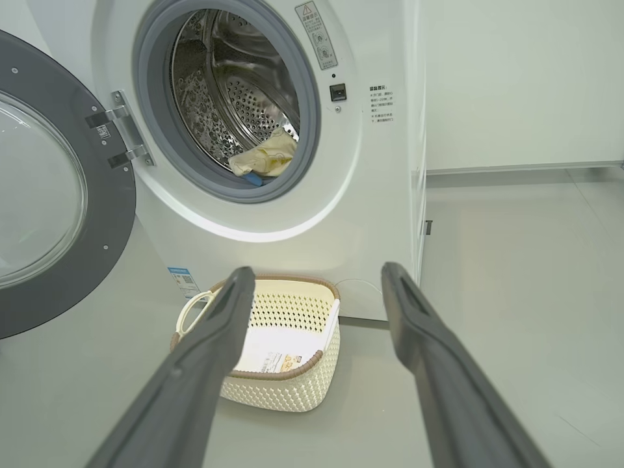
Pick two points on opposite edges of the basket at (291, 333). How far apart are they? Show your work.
Physical size: about 24.0 cm
Opposite edges: (268, 409), (309, 278)
Size in the image = sqrt((309 - 268)^2 + (409 - 278)^2) = 137 px
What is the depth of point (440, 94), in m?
0.967
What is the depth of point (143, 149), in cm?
61.0
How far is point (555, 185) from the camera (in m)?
1.010
